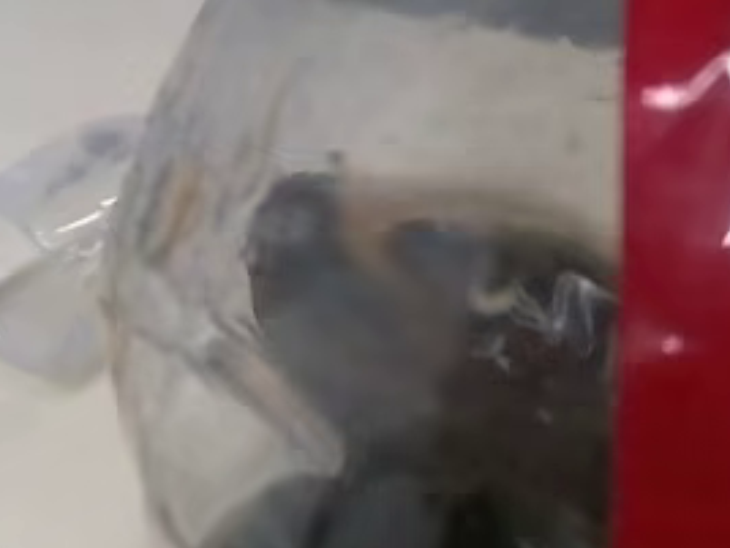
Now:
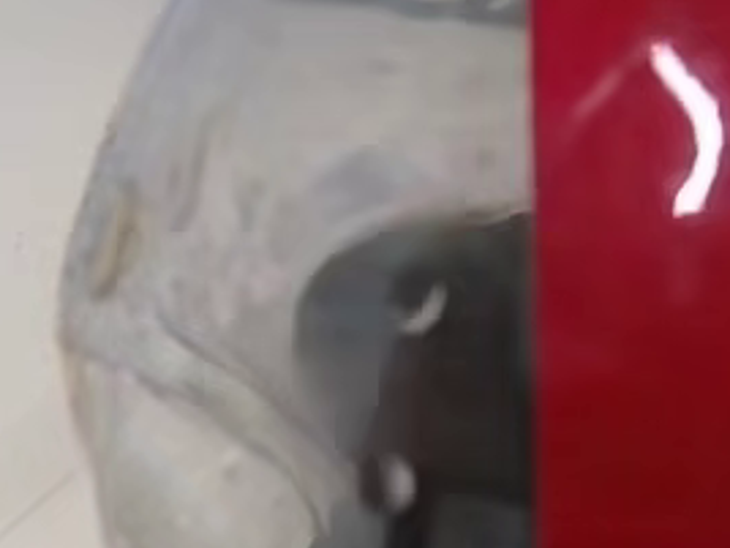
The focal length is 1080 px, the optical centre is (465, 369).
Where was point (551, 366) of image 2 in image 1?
moved
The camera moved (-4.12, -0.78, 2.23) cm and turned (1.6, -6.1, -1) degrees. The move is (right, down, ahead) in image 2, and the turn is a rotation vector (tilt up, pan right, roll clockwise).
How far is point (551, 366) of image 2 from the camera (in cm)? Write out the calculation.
Match in image 1: it moved, so can't triangulate
Estimated depth ≈ 10.6 cm
